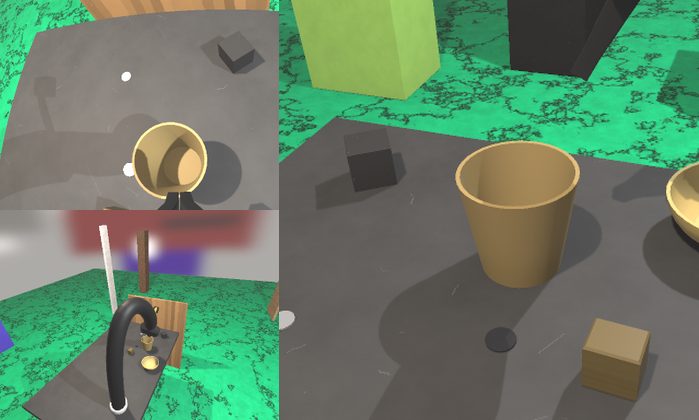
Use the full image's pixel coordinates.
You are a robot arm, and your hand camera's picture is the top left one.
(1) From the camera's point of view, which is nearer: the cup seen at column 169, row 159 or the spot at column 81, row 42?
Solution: cup seen at column 169, row 159
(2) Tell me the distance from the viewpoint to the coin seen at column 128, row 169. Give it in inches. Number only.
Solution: 14.2
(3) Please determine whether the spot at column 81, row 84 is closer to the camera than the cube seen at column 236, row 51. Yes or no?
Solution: No.
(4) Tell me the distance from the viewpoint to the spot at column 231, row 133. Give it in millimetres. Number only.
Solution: 321
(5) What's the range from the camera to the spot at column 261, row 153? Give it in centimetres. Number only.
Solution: 29.5
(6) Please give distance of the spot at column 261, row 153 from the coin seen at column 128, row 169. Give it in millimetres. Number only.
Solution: 204
